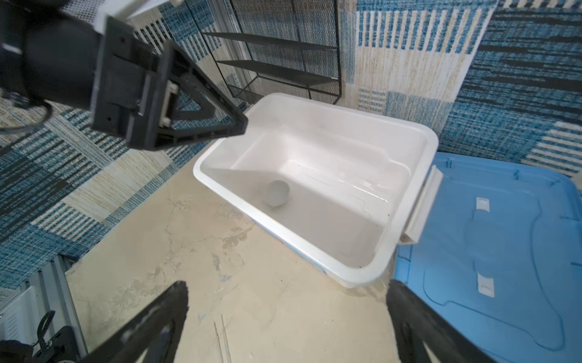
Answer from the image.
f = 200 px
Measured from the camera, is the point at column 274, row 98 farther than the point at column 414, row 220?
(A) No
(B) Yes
B
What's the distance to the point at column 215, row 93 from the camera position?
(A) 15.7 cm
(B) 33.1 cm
A
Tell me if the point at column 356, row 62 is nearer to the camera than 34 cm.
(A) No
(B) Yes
A
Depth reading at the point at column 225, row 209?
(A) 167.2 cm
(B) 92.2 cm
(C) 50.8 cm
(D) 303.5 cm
C
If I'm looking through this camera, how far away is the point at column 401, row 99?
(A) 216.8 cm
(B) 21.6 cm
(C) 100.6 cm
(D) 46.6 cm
D
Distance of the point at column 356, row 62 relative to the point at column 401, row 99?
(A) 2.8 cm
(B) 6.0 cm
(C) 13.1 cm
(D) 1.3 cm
C
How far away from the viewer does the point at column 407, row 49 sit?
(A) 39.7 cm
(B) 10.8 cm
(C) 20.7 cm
A
